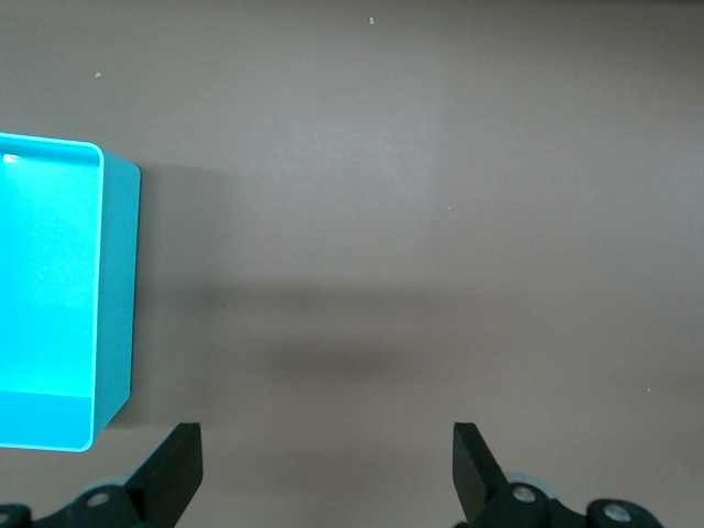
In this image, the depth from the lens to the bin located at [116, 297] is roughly forty-seven centimetres.
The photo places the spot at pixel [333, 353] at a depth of fifty-four centimetres.
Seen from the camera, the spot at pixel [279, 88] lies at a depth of forty-nine centimetres.
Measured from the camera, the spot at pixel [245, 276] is fifty-two centimetres away.
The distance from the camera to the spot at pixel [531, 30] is forty-nine centimetres.
